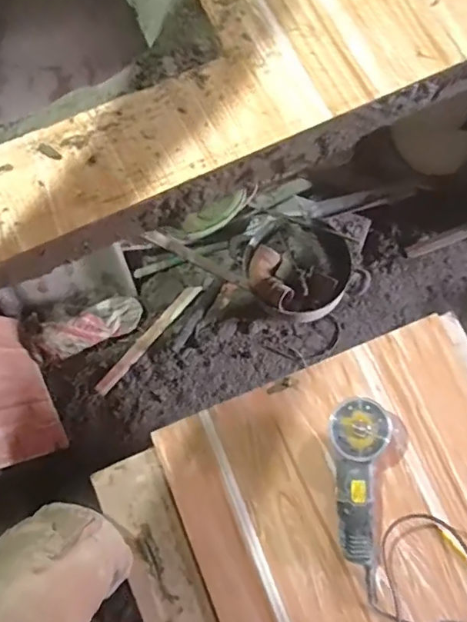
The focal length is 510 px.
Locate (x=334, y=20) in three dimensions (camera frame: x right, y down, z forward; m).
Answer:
(0.108, -0.312, 0.547)

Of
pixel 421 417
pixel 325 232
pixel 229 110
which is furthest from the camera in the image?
pixel 325 232

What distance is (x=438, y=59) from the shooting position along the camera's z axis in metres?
0.543

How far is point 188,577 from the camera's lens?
36.75 inches

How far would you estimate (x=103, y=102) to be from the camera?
1.689 feet

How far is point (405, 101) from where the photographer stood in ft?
1.843

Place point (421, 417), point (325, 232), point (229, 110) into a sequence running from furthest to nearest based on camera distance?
point (325, 232)
point (421, 417)
point (229, 110)

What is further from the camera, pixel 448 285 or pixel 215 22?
pixel 448 285

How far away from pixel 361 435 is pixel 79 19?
1.022 meters

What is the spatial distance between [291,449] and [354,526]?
0.176m

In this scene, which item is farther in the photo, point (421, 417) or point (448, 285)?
point (448, 285)

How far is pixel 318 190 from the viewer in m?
1.571

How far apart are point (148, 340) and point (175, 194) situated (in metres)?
0.914

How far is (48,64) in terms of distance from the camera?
112.2 centimetres

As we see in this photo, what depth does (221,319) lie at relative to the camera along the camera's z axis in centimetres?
148.0

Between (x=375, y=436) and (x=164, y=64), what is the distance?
684mm

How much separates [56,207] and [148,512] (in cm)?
67.2

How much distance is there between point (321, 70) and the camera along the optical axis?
0.528 m

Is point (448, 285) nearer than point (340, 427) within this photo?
No

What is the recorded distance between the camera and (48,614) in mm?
600

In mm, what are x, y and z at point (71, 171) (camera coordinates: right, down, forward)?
(-154, -134, 490)

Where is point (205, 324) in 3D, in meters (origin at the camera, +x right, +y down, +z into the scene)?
(-0.078, 0.040, 1.450)

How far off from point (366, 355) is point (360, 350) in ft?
0.057
